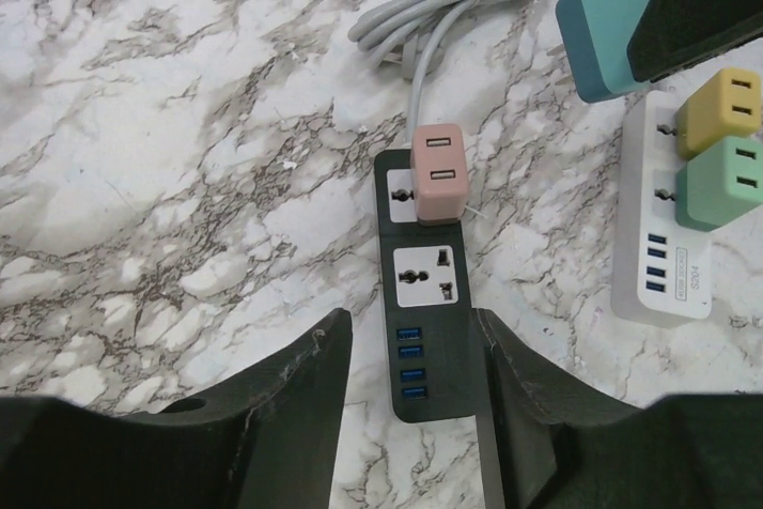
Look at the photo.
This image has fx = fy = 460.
> If I want to set a napkin beside the yellow plug at [718, 112] on the side facing the black power strip at [425, 288], which side of the yellow plug at [718, 112] is that in the image, right or left?
Left.
> With pixel columns counted from the left edge, is the yellow plug at [718, 112]'s column minus the centre column positive or negative?
Positive.
> If this shot were displayed unmirrored, unlike a selfie preview, is the white power strip at [662, 250] on the right or left of the black power strip at [425, 288]?
Right.
> Which direction in the camera image, right or left, would you advise sending the gripper so it ends up nearer the white power strip at [662, 250]?
Right.
